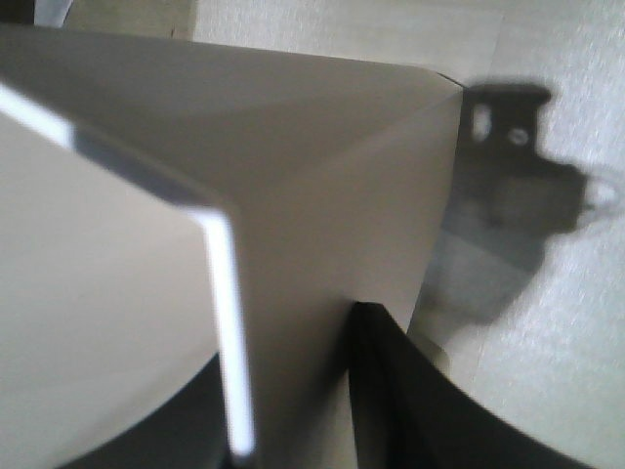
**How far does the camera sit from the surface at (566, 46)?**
0.564 meters.

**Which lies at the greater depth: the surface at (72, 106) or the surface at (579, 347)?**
The surface at (579, 347).

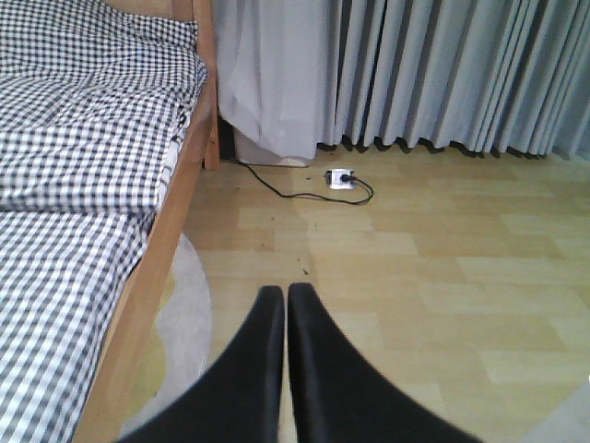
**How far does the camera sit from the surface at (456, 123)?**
2.089 meters.

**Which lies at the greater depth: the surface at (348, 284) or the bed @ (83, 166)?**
The surface at (348, 284).

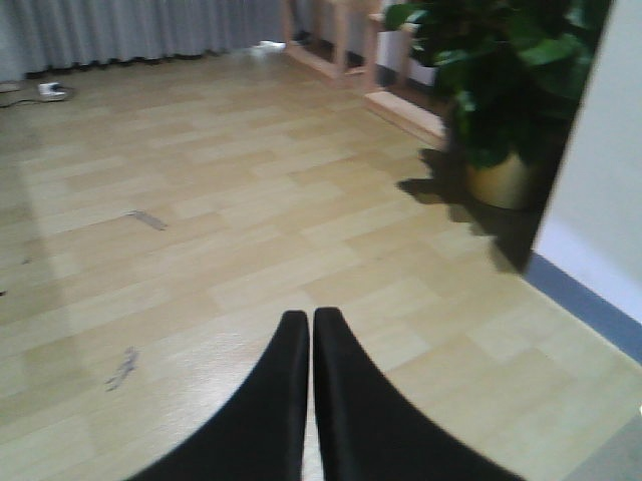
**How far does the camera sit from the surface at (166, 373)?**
1.155 meters.

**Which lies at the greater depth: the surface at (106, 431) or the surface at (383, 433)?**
The surface at (106, 431).

